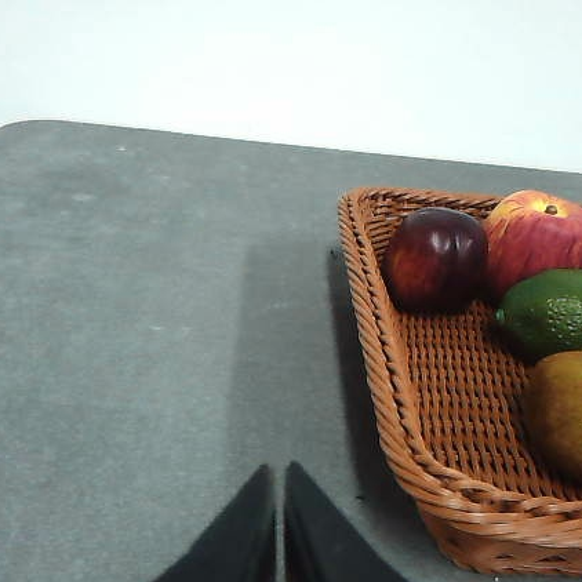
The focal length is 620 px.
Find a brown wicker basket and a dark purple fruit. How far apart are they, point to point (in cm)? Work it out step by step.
Brown wicker basket: pixel (408, 415), depth ≈ 22.6 cm
Dark purple fruit: pixel (436, 257), depth ≈ 36.6 cm
Offset across the image ≈ 8.6 cm
Depth offset = 36.6 − 22.6 = 14.0 cm
Total distance = √(offset across the image² + depth offset²) = √(8.6² + 14.0²) = 16.4 cm
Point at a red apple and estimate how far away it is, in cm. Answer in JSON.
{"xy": [542, 239], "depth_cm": 36.6}
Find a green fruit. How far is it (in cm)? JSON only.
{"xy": [577, 312], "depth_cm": 32.7}
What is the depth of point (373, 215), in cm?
43.0
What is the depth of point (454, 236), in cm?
36.9
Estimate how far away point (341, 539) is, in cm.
9.1
